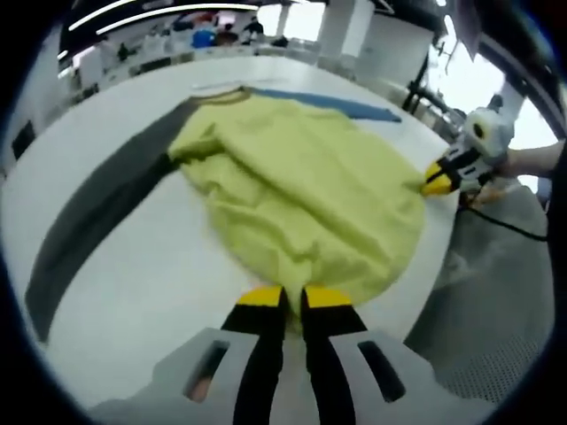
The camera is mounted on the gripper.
(1) How much distance lies between the yellow garment at (x=301, y=190) and the blue strip at (x=341, y=104), point to point (centimetres)? Just the number.
Solution: 36.1
(2) Please compute the straight-line distance between the point at (x=268, y=63) and the white table at (x=151, y=283). In centimetres, please. Just the number.
Solution: 94.3
(3) Estimate the distance between the camera and the white table at (x=151, y=283). In centimetres, please. Just the number.
Solution: 10.3
(4) Depth-wise, the yellow garment at (x=301, y=190) or the blue strip at (x=341, y=104): which comes first?
Solution: yellow garment
(5) How far is the point at (x=183, y=104) from where the picture was taken (centimetres)? Just the number.
Solution: 27.1
(6) For the point at (x=268, y=63) and the point at (x=202, y=235), which is farther from the camera?
Solution: point at (x=268, y=63)
(7) Can you tell if the point at (x=214, y=159) is closer to the camera than the point at (x=384, y=270)? Return a boolean.
Solution: False
